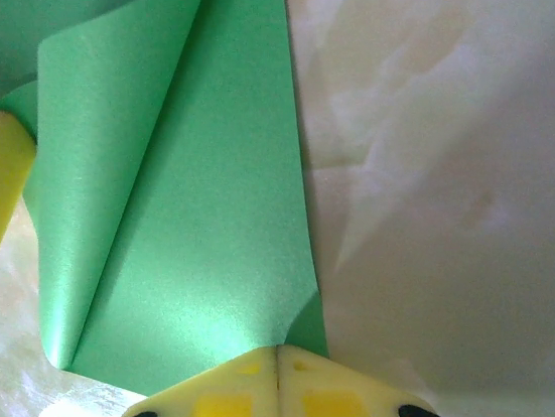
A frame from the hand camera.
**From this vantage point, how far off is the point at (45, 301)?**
about 4.5 inches

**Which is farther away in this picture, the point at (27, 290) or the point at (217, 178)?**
the point at (27, 290)

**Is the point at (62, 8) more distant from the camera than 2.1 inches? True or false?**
true

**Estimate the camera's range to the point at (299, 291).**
about 3.2 inches

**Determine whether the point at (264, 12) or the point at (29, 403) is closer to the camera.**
the point at (264, 12)

